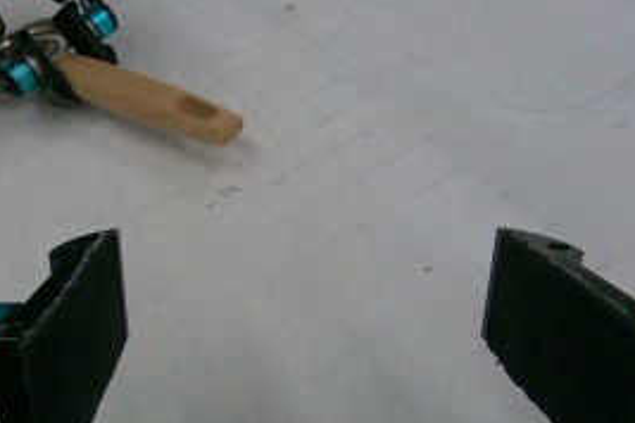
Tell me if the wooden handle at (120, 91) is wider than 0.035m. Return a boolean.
False

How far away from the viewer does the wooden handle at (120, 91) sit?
That's 0.238m.

